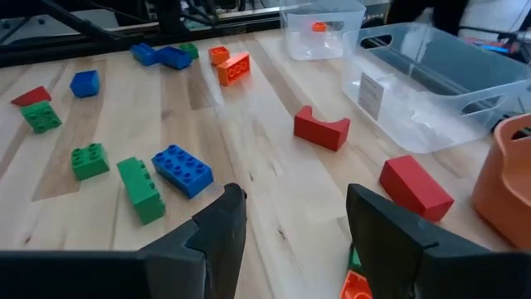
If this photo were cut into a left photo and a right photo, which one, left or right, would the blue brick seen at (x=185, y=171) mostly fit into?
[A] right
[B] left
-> B
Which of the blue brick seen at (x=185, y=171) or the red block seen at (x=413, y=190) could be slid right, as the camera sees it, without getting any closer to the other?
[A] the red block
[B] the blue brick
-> A
